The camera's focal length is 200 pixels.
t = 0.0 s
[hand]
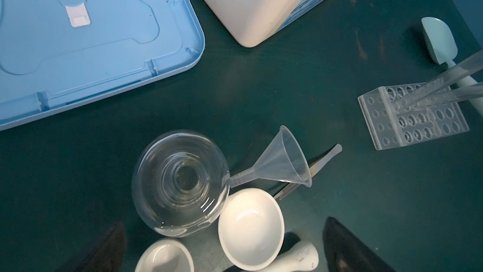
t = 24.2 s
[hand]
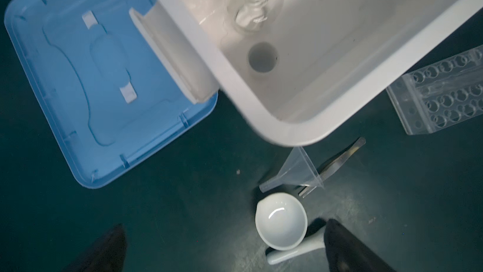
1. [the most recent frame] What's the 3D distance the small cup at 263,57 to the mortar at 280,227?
0.225 meters.
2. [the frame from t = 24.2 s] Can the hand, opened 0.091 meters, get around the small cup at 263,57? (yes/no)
Yes.
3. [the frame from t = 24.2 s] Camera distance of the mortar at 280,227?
0.266 meters.
